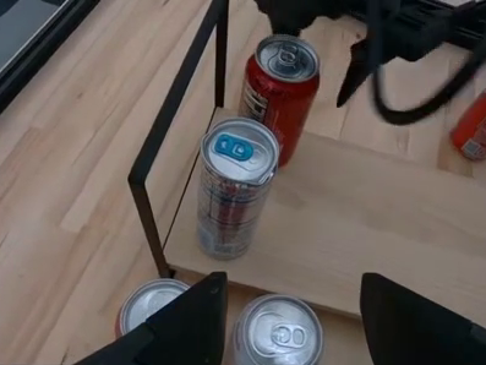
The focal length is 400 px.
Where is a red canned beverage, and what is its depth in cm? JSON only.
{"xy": [280, 80], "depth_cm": 31.0}
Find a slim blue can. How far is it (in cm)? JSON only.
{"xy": [233, 184], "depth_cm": 25.7}
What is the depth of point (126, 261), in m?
0.40
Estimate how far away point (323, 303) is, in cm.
36.5
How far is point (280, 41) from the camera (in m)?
0.33
